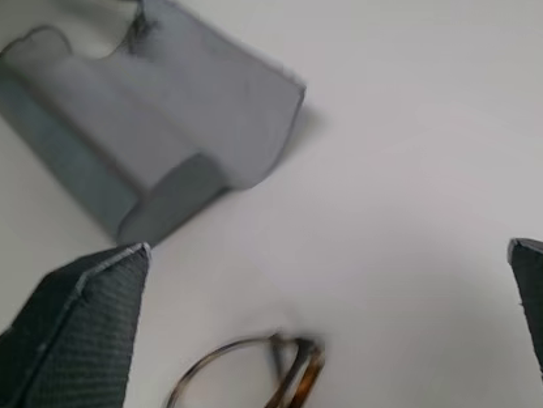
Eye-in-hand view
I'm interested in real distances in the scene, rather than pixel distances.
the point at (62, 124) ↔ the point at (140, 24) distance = 3.8 inches.
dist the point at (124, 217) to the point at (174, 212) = 0.9 inches.
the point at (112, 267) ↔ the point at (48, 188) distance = 7.6 inches.
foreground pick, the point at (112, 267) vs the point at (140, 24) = The point at (112, 267).
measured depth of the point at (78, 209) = 9.8 inches.
